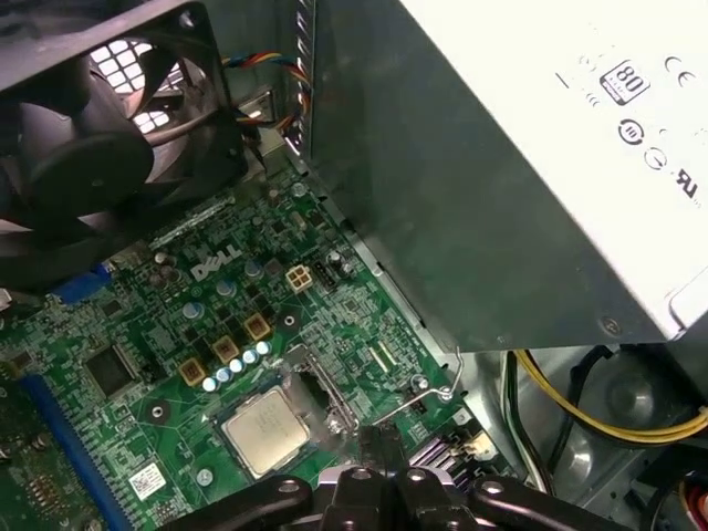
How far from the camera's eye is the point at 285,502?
9.7 centimetres

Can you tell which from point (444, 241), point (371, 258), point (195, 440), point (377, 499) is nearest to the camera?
point (377, 499)

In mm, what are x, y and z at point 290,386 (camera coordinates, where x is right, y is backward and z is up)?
(-31, -214, -57)

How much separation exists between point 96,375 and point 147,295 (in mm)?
43

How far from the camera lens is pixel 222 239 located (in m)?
0.229

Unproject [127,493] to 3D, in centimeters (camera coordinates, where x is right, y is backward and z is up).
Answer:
(-10.4, -19.9, -10.3)

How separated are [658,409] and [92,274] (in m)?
0.313

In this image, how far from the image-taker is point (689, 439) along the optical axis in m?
0.230

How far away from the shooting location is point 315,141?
0.215 metres

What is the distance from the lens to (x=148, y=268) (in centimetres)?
22.1

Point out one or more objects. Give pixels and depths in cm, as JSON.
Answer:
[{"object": "grey power supply", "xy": [488, 166], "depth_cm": 11.1}, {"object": "black fan", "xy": [100, 132], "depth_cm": 11.9}]

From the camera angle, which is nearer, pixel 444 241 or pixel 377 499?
pixel 377 499

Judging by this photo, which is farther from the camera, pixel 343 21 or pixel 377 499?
pixel 343 21

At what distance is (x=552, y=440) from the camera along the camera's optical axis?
0.777 ft

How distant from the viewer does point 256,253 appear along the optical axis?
9.01 inches

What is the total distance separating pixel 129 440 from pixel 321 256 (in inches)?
5.03

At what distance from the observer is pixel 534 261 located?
0.385ft

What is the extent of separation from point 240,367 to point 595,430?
6.36 inches
